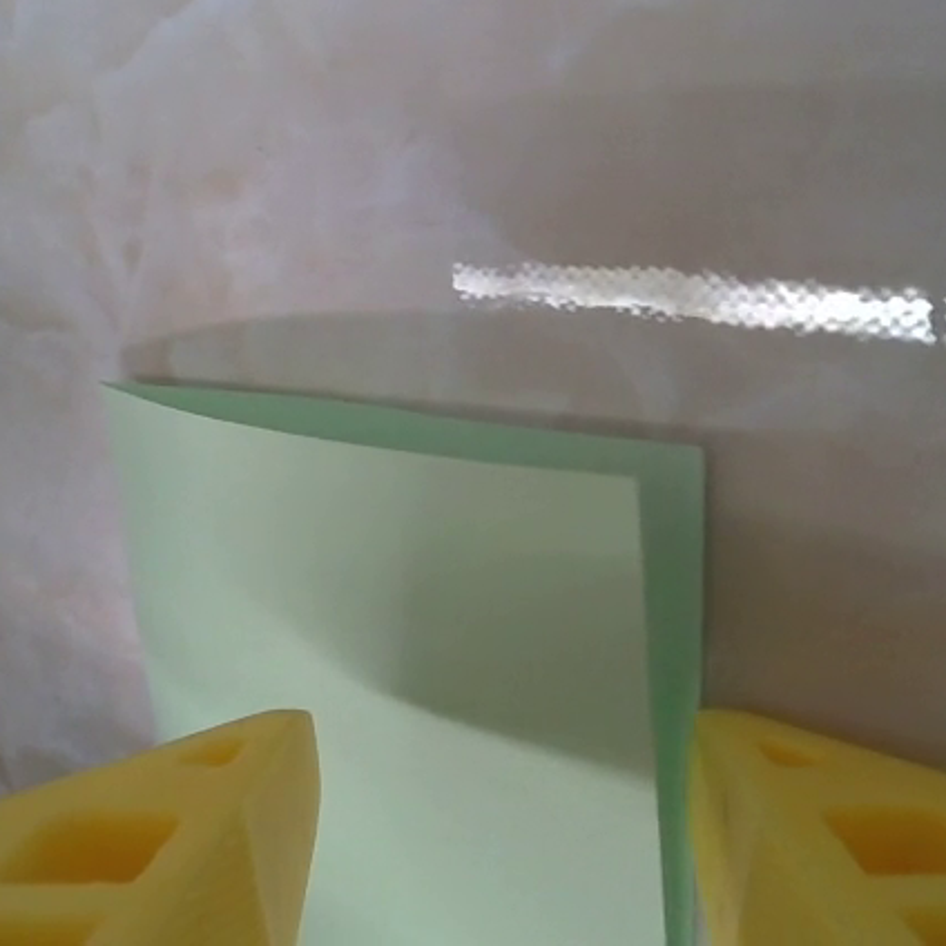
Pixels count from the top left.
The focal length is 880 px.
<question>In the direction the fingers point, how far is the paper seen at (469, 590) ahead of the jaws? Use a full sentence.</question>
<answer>Measured along the approach axis, the fingertips are short of the paper by 0.017 m.</answer>
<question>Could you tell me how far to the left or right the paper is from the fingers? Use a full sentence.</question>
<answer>The lateral offset of the paper from the gripper fingertips is 0.004 m left.</answer>
